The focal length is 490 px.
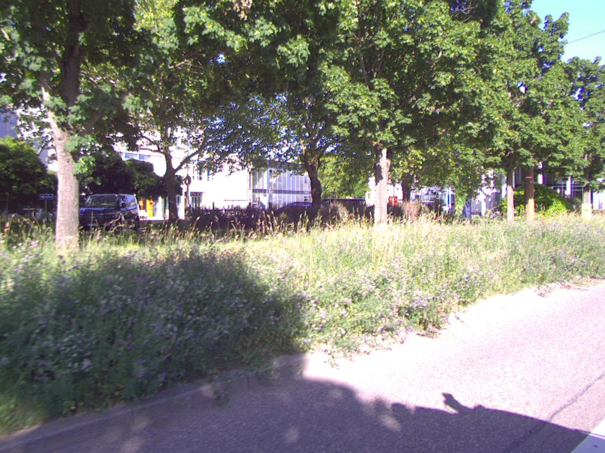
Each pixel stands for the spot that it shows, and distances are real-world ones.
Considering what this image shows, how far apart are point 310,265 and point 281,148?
104ft

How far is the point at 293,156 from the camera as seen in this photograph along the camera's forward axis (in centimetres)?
3595

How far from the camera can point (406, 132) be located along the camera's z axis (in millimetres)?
18237

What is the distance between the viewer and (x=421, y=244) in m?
7.34

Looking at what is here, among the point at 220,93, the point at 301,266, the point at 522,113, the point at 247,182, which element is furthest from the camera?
the point at 247,182

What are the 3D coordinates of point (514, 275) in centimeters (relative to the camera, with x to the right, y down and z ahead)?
(325, 71, 803)

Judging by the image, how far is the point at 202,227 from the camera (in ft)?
80.4

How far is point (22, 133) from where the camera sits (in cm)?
2029

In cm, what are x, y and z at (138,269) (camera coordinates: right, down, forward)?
(-202, 51, 584)

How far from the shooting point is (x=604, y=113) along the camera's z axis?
33417 millimetres

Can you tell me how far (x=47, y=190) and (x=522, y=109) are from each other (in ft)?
95.8

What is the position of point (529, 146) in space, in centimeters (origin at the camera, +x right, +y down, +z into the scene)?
(1115, -388, 2531)

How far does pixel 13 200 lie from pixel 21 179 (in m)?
1.48

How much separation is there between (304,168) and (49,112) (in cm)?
2802

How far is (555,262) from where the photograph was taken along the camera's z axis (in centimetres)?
919

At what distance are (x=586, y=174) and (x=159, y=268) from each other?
36.8 metres

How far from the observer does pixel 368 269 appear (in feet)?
22.4

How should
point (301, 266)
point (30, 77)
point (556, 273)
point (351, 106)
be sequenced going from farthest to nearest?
point (351, 106) > point (30, 77) > point (556, 273) > point (301, 266)

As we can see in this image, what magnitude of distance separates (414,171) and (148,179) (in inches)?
848

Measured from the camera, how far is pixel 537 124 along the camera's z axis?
24.2 metres

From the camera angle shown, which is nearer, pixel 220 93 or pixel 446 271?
pixel 446 271

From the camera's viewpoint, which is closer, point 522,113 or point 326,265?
point 326,265

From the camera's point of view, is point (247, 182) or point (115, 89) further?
point (247, 182)
